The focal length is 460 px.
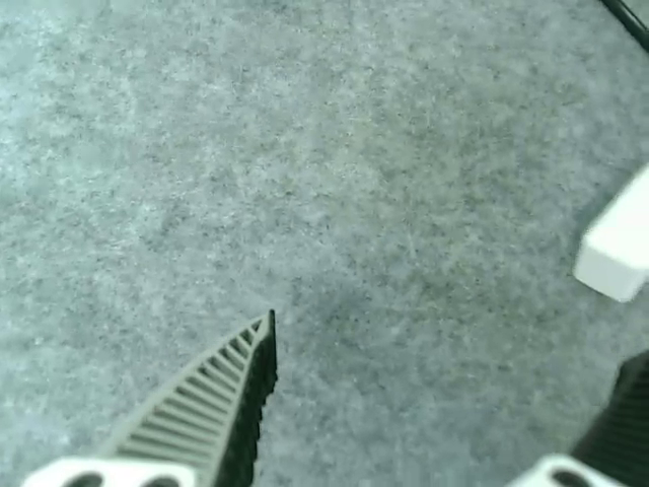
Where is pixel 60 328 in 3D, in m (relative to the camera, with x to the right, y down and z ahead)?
(-0.089, 0.031, 0.162)

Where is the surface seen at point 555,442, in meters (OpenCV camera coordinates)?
(0.082, 0.070, 0.159)

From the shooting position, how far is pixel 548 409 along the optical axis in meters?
0.159

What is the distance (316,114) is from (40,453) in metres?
0.156

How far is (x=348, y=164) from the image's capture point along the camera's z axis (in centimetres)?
18.0

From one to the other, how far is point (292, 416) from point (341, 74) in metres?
0.134

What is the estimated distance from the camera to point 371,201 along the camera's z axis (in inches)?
6.94

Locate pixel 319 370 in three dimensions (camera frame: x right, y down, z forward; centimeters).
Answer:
(0.2, 4.6, 16.2)

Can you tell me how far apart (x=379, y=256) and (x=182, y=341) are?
7.7 cm

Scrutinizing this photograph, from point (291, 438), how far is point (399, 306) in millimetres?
59

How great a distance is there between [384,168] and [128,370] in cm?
11.9

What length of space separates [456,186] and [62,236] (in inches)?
5.88

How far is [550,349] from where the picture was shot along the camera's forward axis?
0.530ft

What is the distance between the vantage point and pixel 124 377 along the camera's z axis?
15.9cm

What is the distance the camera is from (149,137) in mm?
182

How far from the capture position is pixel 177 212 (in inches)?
6.85

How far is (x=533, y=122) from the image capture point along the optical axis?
186 mm

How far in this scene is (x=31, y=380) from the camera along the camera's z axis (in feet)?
0.519
